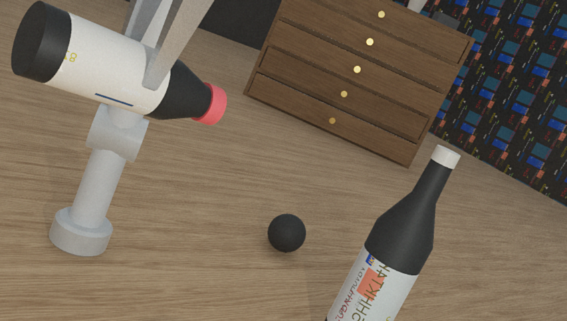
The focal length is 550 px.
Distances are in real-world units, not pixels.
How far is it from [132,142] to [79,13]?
80.01 inches

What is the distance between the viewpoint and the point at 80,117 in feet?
3.79

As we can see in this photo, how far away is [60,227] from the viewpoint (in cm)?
66.5

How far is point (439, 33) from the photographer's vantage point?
84.31 inches

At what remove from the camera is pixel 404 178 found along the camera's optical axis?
6.755 ft

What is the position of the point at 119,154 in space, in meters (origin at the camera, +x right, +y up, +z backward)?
(-0.195, 0.008, -0.654)

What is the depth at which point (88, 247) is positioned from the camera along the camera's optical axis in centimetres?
67.3

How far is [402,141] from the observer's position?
221.0 centimetres

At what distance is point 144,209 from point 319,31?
55.47 inches

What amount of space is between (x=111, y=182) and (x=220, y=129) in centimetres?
90.7

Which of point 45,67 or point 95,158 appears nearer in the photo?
point 45,67

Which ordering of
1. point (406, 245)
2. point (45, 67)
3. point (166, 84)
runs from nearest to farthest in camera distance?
point (45, 67), point (166, 84), point (406, 245)

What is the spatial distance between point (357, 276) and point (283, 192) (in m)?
0.60

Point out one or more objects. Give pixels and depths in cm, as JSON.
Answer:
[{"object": "bottle", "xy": [107, 67], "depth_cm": 33.4}, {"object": "ball", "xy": [286, 233], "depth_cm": 91.3}]

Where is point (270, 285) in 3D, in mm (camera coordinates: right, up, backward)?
(-19, -186, -817)

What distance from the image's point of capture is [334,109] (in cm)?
220.3

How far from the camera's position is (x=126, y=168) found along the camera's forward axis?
1003 mm

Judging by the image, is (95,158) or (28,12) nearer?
(28,12)
